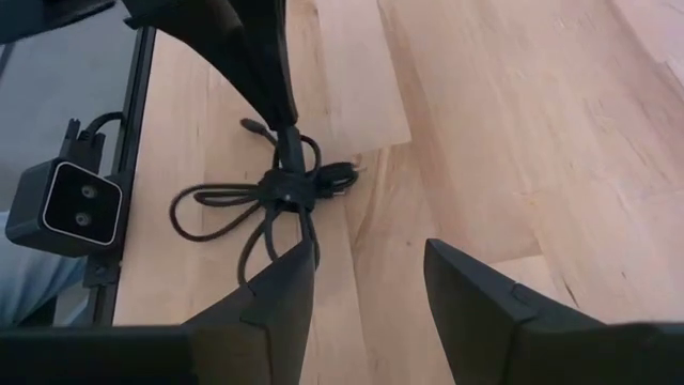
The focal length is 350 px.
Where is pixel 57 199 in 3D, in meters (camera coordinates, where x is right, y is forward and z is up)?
(-0.156, 0.190, -0.003)

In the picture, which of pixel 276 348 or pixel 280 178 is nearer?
pixel 276 348

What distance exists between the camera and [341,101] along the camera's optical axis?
23.2 centimetres

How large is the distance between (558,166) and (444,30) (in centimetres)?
12.0

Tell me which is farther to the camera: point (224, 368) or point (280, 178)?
point (280, 178)

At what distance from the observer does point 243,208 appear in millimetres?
216

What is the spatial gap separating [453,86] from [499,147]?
51mm

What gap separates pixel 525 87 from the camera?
204 millimetres

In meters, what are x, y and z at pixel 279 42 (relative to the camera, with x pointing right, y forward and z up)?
(-0.027, 0.155, 0.068)

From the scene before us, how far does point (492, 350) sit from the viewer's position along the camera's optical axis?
6.9cm

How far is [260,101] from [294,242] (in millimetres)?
80

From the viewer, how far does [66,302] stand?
0.727 feet

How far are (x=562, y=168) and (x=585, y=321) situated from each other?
5.65 inches

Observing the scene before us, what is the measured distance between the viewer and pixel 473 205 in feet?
0.599

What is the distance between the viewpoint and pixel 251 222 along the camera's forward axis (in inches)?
8.29

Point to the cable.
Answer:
(280, 190)

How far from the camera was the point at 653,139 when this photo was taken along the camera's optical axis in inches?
6.87

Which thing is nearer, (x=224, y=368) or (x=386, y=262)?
(x=224, y=368)
